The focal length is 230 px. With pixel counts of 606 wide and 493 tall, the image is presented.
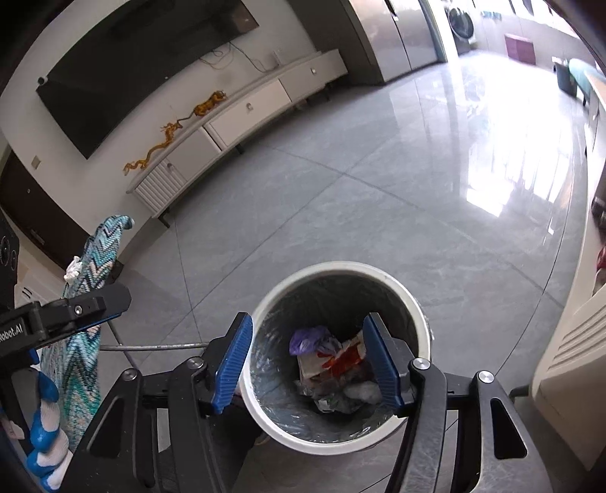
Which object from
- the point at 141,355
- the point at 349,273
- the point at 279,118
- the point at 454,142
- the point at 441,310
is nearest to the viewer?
the point at 349,273

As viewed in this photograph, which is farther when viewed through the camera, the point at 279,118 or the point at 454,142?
the point at 279,118

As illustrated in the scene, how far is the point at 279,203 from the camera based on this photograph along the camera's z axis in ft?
3.02

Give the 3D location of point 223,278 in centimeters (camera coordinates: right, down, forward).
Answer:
(-30.6, 7.2, 81.7)

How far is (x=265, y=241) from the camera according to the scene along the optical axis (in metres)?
0.83

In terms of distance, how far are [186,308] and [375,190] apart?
0.83 m

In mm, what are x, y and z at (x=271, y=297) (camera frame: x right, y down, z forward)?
(-51, 55, 327)

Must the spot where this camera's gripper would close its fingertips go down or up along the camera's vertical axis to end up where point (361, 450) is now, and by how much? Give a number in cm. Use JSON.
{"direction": "down", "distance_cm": 16.0}

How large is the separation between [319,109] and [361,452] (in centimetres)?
183.4

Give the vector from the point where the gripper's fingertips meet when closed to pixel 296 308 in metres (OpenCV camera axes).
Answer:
(-0.017, 0.040, 0.220)

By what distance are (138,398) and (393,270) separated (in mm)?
571

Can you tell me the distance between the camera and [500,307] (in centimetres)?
37.7

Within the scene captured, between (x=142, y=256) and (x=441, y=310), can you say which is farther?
(x=142, y=256)

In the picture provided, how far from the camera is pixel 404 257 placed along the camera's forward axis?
56.0cm

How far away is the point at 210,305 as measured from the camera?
0.77 m

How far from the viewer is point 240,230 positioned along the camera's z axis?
940 mm

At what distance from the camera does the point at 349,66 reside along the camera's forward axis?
133.8 cm

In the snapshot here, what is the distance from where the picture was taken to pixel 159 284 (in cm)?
102.4

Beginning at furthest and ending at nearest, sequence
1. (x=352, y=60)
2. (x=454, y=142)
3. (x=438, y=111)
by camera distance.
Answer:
(x=352, y=60)
(x=438, y=111)
(x=454, y=142)

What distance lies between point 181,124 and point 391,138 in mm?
1339

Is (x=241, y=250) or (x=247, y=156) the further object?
(x=247, y=156)

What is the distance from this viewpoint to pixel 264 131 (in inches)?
63.02

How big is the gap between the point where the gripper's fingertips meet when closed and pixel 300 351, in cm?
23.6

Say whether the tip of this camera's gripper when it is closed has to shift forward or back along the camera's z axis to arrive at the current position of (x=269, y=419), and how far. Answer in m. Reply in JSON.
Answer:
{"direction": "forward", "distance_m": 0.106}

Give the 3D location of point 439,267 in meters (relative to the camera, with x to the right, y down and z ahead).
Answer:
(0.321, 0.021, 0.502)

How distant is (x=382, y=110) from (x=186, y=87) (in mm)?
1313

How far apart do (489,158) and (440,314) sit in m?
0.63
